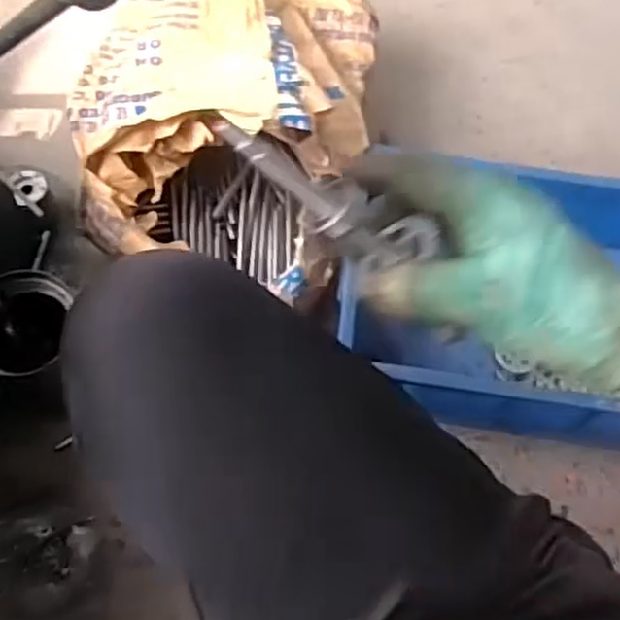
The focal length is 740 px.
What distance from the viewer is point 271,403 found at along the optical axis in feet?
1.430

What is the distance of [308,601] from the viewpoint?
425 millimetres

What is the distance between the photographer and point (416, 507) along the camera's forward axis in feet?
1.495

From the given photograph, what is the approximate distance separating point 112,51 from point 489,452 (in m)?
0.690

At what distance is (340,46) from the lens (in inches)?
38.53

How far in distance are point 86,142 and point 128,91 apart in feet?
0.260

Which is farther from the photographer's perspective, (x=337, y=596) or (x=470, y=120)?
(x=470, y=120)

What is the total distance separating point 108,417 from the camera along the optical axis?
431 mm

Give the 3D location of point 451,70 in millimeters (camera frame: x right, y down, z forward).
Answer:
(218, -372, 1154)

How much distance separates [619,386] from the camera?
1.151ft

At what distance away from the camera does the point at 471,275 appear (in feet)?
1.127

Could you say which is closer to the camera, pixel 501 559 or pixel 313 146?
pixel 501 559

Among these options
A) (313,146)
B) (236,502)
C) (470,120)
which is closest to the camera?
(236,502)

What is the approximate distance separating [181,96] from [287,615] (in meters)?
0.606

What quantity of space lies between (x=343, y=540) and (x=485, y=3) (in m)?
1.017

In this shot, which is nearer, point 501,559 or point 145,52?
point 501,559

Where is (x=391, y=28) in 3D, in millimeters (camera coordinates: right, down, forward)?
(129, -450, 1177)

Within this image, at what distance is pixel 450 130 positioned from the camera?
1.110 m

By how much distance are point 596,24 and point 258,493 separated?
41.78 inches

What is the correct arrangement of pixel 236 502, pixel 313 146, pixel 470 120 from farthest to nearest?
pixel 470 120 → pixel 313 146 → pixel 236 502

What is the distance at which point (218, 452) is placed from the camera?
417 millimetres

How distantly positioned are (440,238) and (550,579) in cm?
21.6

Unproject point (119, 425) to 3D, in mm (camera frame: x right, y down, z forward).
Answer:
(-111, 67, 430)
